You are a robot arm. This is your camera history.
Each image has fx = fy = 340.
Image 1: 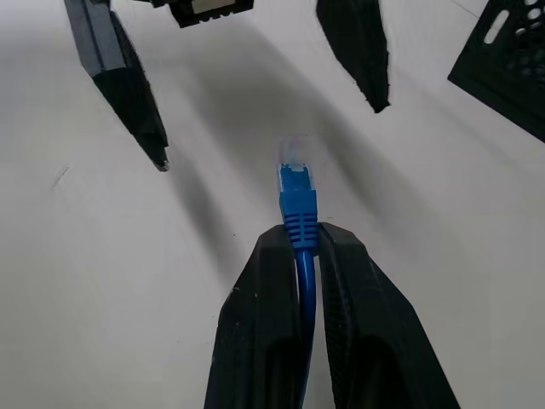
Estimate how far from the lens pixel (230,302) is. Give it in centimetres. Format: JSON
{"value_cm": 6.8}

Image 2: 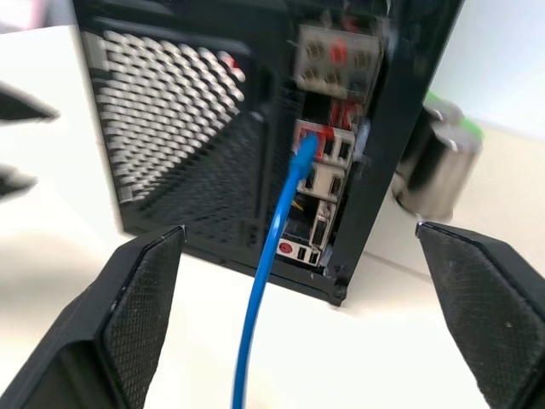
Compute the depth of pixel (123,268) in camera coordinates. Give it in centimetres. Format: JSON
{"value_cm": 7.0}

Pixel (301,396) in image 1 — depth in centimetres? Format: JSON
{"value_cm": 7.2}

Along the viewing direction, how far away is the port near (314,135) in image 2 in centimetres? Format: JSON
{"value_cm": 17.8}

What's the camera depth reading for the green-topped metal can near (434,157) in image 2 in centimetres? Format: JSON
{"value_cm": 31.5}

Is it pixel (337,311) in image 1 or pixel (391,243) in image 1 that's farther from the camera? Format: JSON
{"value": "pixel (391,243) in image 1"}

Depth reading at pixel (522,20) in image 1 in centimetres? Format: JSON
{"value_cm": 18.9}

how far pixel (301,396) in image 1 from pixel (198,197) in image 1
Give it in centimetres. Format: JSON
{"value_cm": 11.3}

